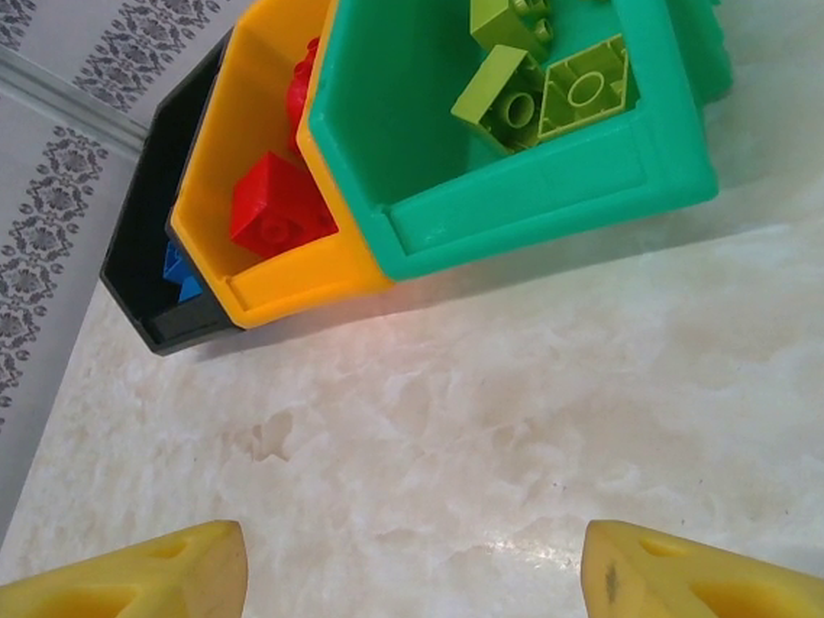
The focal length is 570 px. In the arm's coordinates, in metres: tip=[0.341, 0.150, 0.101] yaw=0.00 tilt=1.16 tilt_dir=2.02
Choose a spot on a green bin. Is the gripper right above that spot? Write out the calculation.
Green bin: pixel (556, 199)
Where the gripper would land: (657, 588)
Error right in the picture ~ 0.010 m (measured in the arm's xy plane; from this camera angle, the point appears left of the landing spot)
Error up in the picture ~ 0.104 m
Picture right, in the arm's axes = (cos(yaw), sin(yaw)) = (cos(0.00), sin(0.00)) = (1.000, 0.000)
Picture up, in the arm's axes = (-sin(yaw), cos(yaw)) = (0.000, 1.000)
Move = error right * picture right + error up * picture up = 0.010 * (1.000, 0.000) + 0.104 * (0.000, 1.000) = (0.010, 0.104) m
Goal = tip + move = (0.341, 0.150) + (0.010, 0.104) = (0.351, 0.254) m
Distance to move = sqrt(0.010**2 + 0.104**2) = 0.104 m
Lined up (within 0.02 m)? 0.104 >= 0.02, so no
